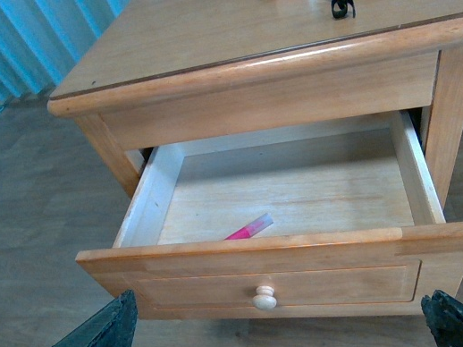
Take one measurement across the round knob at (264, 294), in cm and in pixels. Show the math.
Physical span ≈ 2.2 cm
Endpoints: (264, 286), (264, 309)
Apparent span = 309 - 286 = 23 px
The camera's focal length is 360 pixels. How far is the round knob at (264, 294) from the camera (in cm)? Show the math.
Distance from the camera = focal length · physical span / apparent span = 360 · 2.2 / 23 = 34.4 cm
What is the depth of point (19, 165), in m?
1.346
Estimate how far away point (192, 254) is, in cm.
32.7
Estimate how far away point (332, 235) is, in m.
0.299
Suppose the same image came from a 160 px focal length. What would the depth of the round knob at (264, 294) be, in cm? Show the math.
Distance from the camera = focal length · physical span / apparent span = 160 · 2.2 / 23 = 15.3 cm
